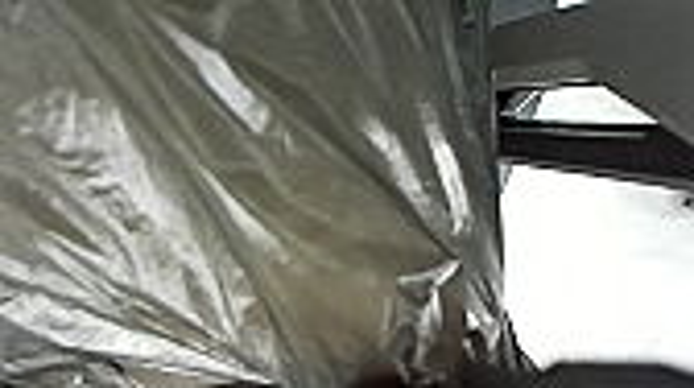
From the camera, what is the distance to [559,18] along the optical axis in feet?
0.53

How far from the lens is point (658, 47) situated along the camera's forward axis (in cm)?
13.1

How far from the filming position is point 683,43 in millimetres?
126

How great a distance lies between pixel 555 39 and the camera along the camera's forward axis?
0.16 m

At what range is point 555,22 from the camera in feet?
0.53

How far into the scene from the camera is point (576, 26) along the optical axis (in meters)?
0.15

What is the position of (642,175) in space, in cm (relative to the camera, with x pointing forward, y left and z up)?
(14.8, -11.7, 0.7)

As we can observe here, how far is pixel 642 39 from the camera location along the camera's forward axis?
135 mm

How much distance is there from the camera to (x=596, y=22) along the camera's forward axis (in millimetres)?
147

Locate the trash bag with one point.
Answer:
(237,175)
